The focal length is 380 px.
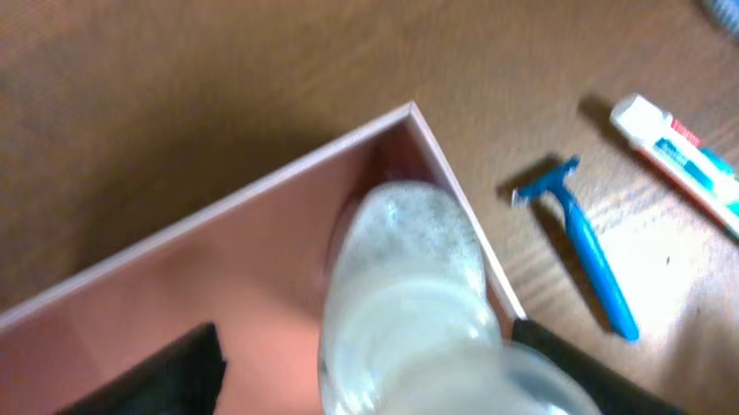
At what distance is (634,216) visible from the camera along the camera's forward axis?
0.225 meters

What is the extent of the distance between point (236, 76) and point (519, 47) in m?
0.160

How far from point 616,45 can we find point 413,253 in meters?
0.209

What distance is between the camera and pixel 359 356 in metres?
0.081

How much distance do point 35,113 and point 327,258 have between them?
0.170 metres

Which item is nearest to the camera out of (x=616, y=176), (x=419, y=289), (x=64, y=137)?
(x=419, y=289)

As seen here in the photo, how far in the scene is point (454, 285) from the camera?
0.286ft

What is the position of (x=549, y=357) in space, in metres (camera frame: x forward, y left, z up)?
(0.076, -0.036, -0.030)

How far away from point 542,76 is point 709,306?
7.02 inches

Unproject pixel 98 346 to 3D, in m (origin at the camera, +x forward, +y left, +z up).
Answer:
(0.198, 0.146, -0.074)

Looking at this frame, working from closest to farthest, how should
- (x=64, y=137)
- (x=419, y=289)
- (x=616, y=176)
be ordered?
(x=419, y=289) → (x=64, y=137) → (x=616, y=176)

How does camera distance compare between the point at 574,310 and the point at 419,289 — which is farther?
the point at 574,310

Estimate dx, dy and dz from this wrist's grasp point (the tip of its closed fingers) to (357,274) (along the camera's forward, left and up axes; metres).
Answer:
(0.002, 0.003, 0.017)

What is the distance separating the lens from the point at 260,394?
0.207 m

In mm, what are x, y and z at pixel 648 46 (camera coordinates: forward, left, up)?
(222, -166, 97)

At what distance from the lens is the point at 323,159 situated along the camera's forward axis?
206 millimetres

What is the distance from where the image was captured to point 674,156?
0.205 metres

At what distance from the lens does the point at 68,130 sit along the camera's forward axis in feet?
0.641

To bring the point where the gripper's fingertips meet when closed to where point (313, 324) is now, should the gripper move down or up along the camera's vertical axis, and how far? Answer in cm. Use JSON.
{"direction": "down", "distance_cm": 3.1}

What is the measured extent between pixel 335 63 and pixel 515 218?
0.135m

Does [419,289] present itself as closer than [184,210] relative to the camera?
Yes

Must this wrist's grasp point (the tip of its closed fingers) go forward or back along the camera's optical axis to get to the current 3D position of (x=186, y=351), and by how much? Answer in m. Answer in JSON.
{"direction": "back", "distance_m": 0.019}

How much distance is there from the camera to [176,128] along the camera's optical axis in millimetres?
200

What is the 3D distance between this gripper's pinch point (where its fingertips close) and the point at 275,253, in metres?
0.121

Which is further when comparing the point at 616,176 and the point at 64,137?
the point at 616,176

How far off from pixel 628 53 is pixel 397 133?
0.148 metres

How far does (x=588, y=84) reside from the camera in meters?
0.219
